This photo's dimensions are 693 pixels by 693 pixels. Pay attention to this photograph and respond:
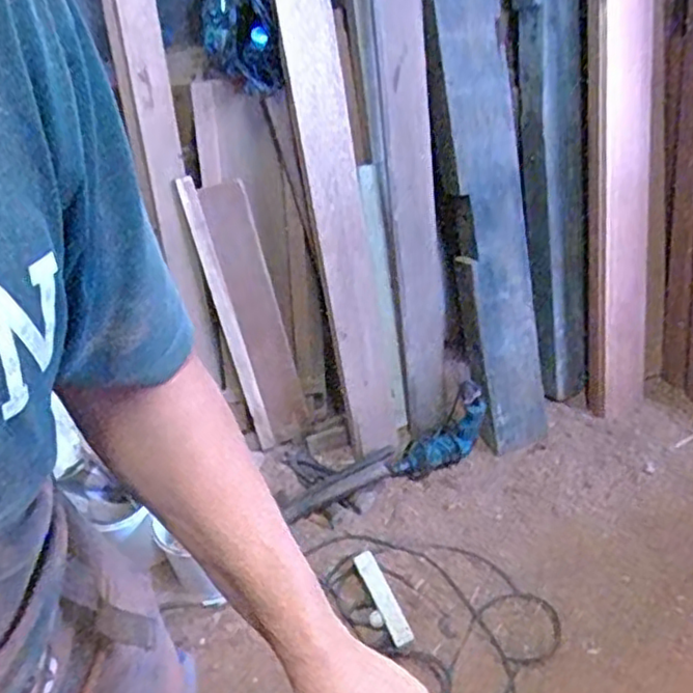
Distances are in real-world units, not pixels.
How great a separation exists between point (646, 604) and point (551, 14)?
123.2cm

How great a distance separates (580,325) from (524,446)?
347 millimetres

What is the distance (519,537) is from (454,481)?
210 millimetres

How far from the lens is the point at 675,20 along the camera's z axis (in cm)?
145.1

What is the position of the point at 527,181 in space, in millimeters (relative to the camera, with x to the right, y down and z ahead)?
(435, -398, 1675)

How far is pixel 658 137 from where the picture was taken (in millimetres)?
1609

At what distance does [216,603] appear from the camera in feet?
4.771

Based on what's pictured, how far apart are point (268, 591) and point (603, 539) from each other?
1.290 m

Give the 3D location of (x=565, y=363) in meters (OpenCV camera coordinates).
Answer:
(0.566, 0.044, 1.798)

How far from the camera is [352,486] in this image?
1.651m

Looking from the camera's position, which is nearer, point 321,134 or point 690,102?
point 321,134

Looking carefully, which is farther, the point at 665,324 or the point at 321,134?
the point at 665,324

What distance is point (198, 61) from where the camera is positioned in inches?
56.80

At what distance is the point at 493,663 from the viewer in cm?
134.6

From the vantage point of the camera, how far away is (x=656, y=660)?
1.349 meters

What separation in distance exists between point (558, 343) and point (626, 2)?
0.769 m

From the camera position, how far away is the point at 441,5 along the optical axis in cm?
135.8

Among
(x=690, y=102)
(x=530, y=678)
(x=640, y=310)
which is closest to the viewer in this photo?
(x=530, y=678)

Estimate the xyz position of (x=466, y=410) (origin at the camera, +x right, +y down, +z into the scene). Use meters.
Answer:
(0.282, 0.150, 1.640)

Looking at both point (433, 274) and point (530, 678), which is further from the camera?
point (433, 274)

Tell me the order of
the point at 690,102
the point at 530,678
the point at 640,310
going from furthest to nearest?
the point at 640,310, the point at 690,102, the point at 530,678

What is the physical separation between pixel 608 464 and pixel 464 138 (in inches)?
33.22

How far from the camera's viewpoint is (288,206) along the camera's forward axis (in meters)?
1.515
